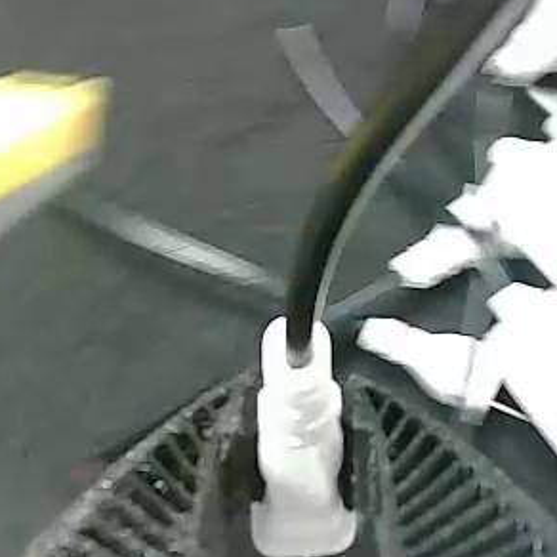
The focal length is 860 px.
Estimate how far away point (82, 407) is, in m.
0.26
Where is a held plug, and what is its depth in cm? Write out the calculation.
Location: (300, 466)
Edges: (256, 439), (342, 439)
Span in the image = 342 - 256 = 86 px
Actual span ≈ 1.2 cm
Depth = focal length · actual span / span in the image = 860 · 1.2 / 86 = 12.0 cm
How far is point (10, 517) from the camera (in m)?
0.24
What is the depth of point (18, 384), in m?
0.26
